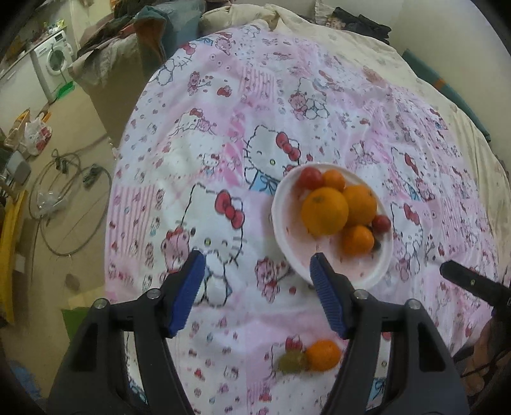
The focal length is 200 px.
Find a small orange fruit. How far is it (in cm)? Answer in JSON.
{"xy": [323, 212], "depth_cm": 22.2}
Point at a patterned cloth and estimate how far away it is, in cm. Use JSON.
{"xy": [247, 104], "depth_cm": 33.4}
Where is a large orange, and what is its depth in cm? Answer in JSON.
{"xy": [361, 199], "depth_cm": 24.1}
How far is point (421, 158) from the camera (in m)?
0.368
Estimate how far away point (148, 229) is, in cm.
21.8
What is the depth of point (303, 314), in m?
0.205
